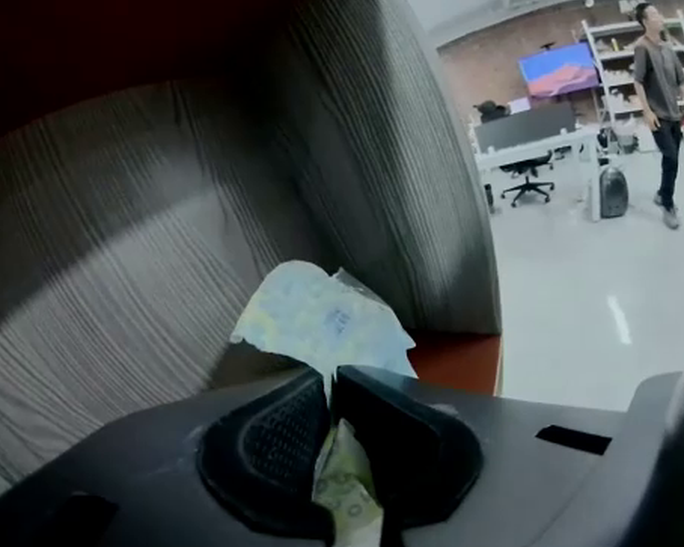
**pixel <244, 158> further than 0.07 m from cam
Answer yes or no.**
yes

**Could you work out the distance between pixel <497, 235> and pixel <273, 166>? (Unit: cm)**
I'd say 244.7 cm.

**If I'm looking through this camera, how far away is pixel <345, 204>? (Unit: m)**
The depth is 0.162 m.

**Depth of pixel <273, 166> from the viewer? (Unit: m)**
0.156 m or so.

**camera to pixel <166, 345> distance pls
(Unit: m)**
That's 0.101 m.

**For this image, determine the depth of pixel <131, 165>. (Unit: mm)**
It's roughly 86 mm from the lens.

